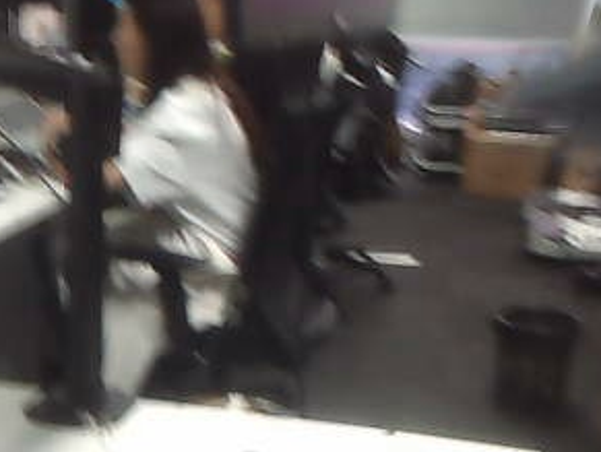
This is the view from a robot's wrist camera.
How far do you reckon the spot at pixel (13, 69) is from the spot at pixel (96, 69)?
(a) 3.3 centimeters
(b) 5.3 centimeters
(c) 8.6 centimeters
c
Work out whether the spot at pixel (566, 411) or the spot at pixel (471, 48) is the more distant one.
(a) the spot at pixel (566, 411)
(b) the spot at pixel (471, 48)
b
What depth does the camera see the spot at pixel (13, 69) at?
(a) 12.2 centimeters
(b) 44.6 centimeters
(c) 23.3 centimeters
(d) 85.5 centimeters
d
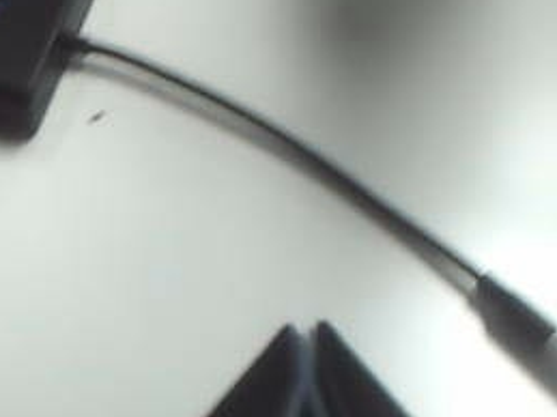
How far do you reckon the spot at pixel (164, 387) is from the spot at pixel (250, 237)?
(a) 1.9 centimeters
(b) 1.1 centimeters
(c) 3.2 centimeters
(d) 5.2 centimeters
d
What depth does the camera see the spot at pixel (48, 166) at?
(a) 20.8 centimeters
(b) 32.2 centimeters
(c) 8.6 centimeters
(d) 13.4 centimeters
b
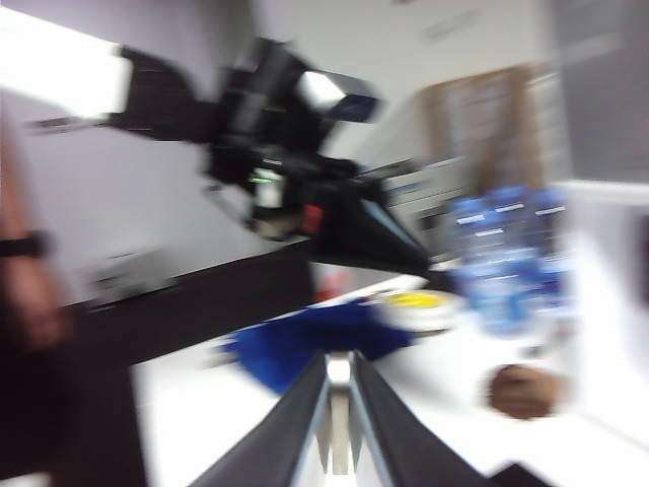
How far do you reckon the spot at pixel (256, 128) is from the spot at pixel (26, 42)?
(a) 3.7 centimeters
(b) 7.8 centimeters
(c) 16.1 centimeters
c
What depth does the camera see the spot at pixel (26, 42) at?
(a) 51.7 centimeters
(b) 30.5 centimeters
b
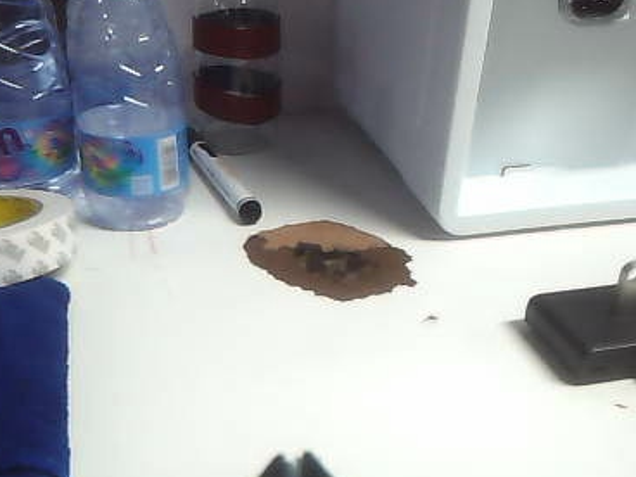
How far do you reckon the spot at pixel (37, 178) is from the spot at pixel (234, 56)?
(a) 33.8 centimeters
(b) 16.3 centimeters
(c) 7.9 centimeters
b
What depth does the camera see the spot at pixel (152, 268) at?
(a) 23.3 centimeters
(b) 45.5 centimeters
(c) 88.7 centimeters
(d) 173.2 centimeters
b
